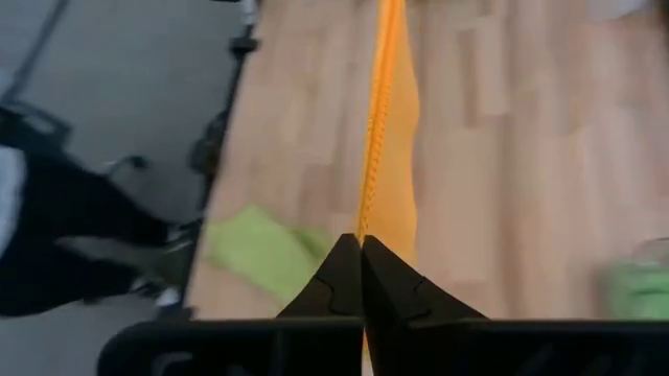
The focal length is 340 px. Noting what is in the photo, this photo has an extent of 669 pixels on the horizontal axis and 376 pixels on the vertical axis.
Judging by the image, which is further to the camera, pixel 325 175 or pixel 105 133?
pixel 105 133

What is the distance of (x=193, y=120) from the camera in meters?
1.593

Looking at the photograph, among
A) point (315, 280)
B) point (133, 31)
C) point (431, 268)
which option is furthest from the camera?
point (133, 31)

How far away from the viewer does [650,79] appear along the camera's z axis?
53.1 cm

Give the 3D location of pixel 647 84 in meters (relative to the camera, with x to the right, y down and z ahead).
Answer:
(0.502, -0.166, 0.529)

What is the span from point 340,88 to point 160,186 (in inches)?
46.59

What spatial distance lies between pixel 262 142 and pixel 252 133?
0.029m

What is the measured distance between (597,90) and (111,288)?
1379 millimetres

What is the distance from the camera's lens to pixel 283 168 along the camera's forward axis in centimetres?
56.3

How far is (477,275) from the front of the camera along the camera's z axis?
0.467m

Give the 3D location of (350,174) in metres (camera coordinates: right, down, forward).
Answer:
(0.034, -0.023, 0.543)

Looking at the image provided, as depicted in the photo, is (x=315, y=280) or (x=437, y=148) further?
(x=437, y=148)

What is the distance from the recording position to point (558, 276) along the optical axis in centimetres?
45.3

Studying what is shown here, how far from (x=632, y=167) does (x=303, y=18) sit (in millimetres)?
610

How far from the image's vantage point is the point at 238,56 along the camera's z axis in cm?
65.7

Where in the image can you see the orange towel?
(389,166)

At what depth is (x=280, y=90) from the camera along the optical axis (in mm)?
617

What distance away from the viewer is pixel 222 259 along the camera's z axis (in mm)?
523
